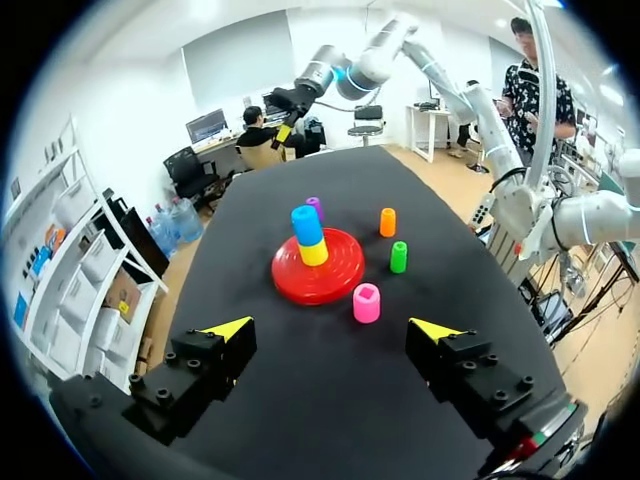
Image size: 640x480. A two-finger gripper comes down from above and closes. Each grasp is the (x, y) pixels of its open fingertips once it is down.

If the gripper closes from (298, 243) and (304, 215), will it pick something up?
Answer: Yes

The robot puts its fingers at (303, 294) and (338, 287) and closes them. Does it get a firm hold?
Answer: No

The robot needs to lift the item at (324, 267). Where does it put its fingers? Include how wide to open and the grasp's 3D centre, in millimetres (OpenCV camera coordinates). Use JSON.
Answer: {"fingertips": [[289, 234], [326, 224]], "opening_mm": 61, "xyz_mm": [-35, -25, 332]}

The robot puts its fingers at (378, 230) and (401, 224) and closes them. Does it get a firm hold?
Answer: Yes

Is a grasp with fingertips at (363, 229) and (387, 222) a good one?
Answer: No

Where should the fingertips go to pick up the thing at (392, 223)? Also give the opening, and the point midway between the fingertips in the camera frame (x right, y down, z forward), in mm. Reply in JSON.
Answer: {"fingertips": [[373, 228], [402, 221]], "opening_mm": 64, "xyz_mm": [119, -40, 420]}

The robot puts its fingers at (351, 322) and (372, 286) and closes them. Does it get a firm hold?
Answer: Yes

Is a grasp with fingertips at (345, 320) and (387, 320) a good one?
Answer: No

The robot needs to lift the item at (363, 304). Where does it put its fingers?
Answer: [[346, 306], [386, 305]]

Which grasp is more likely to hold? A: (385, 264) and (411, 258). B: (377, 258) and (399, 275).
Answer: A

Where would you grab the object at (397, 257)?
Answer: [[384, 258], [411, 261]]

